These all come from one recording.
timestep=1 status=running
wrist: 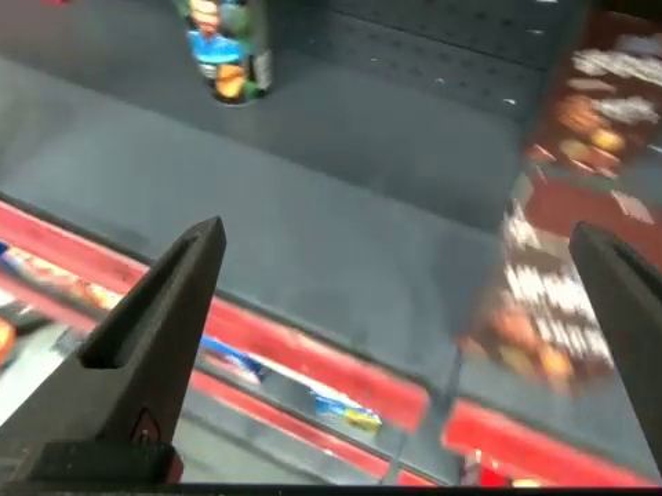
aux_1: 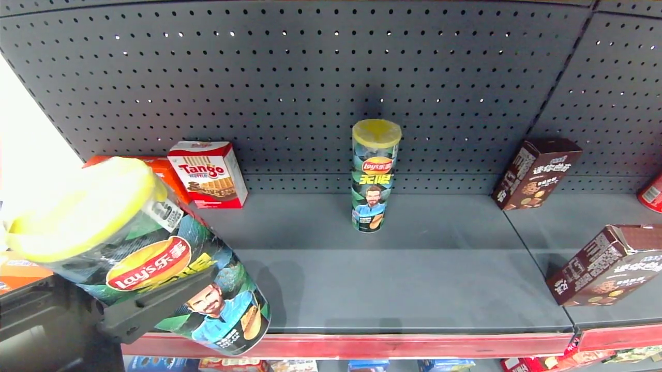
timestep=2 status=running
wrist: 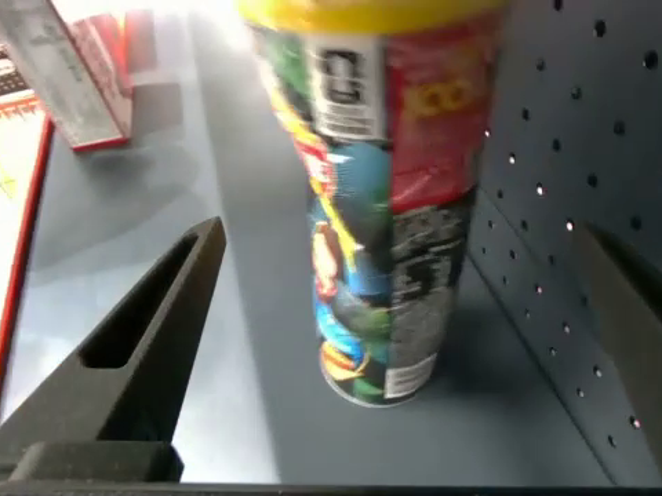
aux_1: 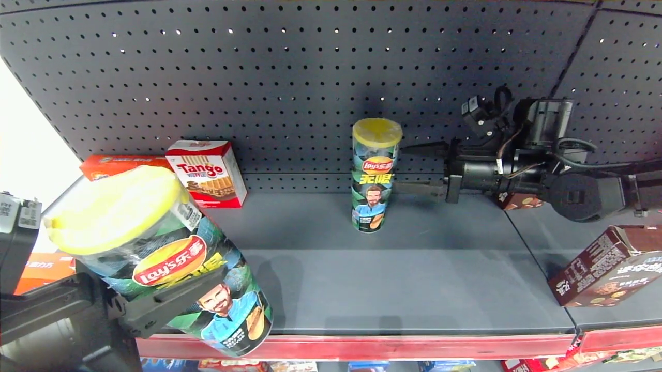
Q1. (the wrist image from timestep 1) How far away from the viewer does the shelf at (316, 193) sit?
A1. Roughly 0.399 meters.

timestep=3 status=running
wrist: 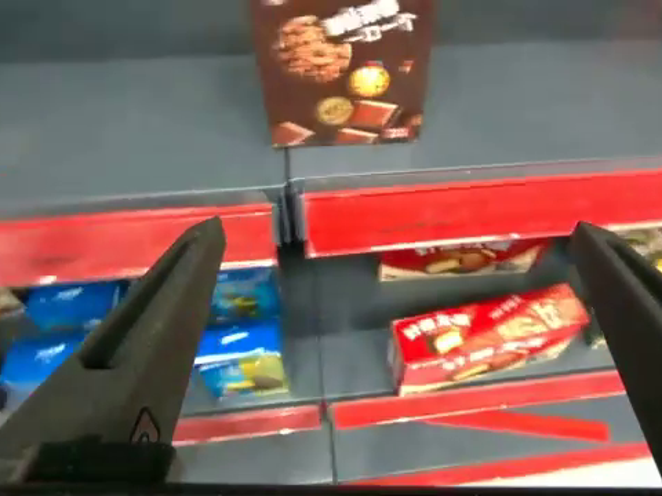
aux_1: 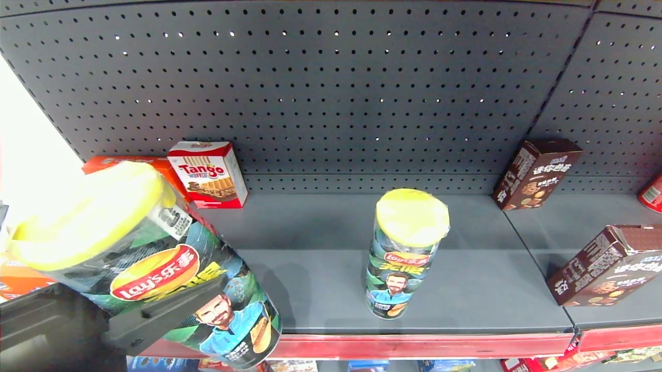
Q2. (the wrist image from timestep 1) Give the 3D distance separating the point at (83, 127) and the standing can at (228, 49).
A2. Roughly 0.159 meters.

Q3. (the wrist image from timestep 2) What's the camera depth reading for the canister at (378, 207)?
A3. Roughly 0.133 meters.

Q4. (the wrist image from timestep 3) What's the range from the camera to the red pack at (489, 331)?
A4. Roughly 0.544 meters.

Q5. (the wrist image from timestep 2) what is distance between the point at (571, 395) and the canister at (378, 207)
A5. Roughly 0.186 meters.

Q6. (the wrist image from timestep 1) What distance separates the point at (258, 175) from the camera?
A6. Roughly 0.411 meters.

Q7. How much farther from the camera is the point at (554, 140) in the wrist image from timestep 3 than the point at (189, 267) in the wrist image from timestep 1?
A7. 0.173 meters.

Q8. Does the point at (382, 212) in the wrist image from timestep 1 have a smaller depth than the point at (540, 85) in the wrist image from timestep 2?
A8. Nope.

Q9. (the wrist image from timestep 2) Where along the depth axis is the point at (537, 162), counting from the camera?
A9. Roughly 0.212 meters.

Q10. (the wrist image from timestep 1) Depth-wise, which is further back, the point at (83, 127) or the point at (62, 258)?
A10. The point at (83, 127).

